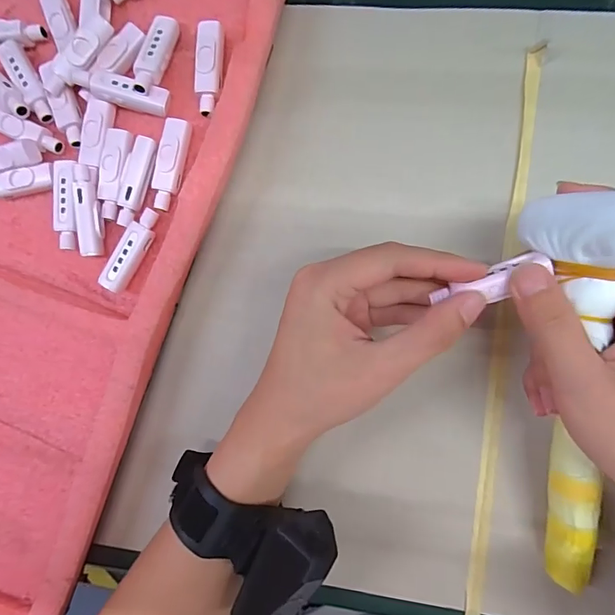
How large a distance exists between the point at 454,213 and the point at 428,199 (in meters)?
0.02

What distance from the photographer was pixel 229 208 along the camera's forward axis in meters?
0.29

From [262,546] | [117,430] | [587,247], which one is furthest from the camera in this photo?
[117,430]

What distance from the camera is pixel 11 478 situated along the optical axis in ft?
0.95

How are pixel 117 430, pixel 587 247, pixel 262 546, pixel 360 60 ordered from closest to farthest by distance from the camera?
pixel 587 247, pixel 262 546, pixel 117 430, pixel 360 60

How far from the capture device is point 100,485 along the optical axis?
26.7 cm

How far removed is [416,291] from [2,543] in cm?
31.0

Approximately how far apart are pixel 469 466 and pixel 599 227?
160 mm

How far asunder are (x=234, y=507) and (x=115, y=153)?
22.2 centimetres

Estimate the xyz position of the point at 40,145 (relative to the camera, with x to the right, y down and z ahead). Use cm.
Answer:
(-17.3, -10.5, 28.8)

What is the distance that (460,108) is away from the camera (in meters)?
0.29

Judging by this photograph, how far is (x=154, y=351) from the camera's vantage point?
27.7 centimetres

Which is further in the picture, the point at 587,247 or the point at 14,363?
the point at 14,363

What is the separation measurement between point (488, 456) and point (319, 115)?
242 mm

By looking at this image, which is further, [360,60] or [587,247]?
[360,60]

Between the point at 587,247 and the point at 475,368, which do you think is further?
the point at 475,368

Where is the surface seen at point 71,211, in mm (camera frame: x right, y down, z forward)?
(-150, -61, 282)

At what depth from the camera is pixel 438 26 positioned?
0.29m

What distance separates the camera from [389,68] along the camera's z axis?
0.961ft

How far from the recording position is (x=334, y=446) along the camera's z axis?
0.28 meters

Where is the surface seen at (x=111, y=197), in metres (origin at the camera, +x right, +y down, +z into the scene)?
(-0.125, -0.070, 0.283)

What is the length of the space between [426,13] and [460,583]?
14.14 inches

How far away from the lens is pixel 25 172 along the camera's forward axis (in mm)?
284
